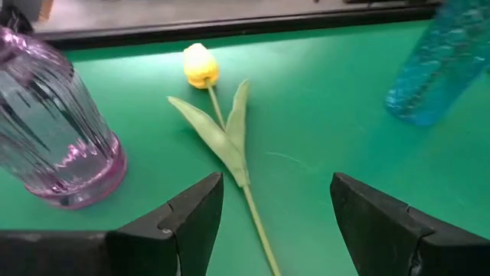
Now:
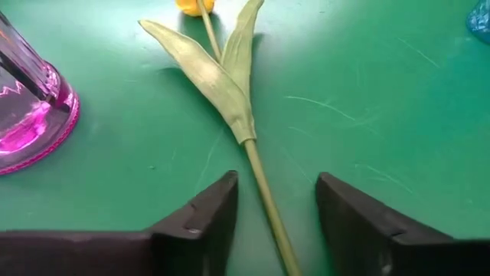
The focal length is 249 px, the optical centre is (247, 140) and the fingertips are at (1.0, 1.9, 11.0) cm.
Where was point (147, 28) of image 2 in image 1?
[173, 103]
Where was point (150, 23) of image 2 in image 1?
[175, 99]
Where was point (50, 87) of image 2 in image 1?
[114, 149]
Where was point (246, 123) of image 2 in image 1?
[243, 173]
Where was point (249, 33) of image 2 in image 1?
[242, 110]
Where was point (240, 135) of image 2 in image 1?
[240, 181]
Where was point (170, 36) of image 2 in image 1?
[189, 110]
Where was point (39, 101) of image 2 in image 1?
[106, 158]
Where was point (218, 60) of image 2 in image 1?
[223, 128]
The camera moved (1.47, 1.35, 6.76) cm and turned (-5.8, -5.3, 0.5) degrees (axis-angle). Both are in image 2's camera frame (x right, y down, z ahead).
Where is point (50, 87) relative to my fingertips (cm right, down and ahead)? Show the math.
Match in image 1: (114, 149)
Lens distortion: small
Corrected for the turn = (114, 149) rotated by (5.8, 5.3, -0.5) degrees = (142, 125)
Shift in x = 142 - 50 = 92 px
Pixels from centre = 142 - 247 = -105 px
Depth = (focal length · move right - pixels from centre · move ahead) / shift = (249 · 1.47 - (-105) · 6.76) / 92 = (366.03 - (-709.8)) / 92 = 1075.83 / 92 = 11.7 cm
Right of the camera = (x - centre x) · depth / focal length = (50 - 247) · 11.7 / 249 = -9.3 cm
Down from the camera = (y - centre y) · depth / focal length = (87 - 140) · 11.7 / 249 = -2.5 cm
Offset = (right, down, depth) - fingertips = (-9.3, -2.5, 11.7) - (1.0, 1.9, 11.0) = (-10.3, -4.4, 0.7) cm
Would the fingertips close on that exact spot? no
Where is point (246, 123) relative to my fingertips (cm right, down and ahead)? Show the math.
Match in image 1: (243, 173)
Lens distortion: small
Corrected for the turn = (243, 173) rotated by (5.8, 5.3, -0.5) degrees = (266, 148)
Shift in y = 148 - 123 = 25 px
Pixels from centre = 148 - 140 = 8 px
Depth = (focal length · move down - pixels from centre · move ahead) / shift = (249 · 1.35 - 8 · 6.76) / 25 = (336.15 - 54.08) / 25 = 282.07 / 25 = 11.3 cm
Right of the camera = (x - centre x) · depth / focal length = (246 - 247) · 11.3 / 249 = 0.0 cm
Down from the camera = (y - centre y) · depth / focal length = (123 - 140) · 11.3 / 249 = -0.8 cm
Offset = (right, down, depth) - fingertips = (0.0, -0.8, 11.3) - (1.0, 1.9, 11.0) = (-1.0, -2.7, 0.3) cm
Would the fingertips close on that exact spot? no
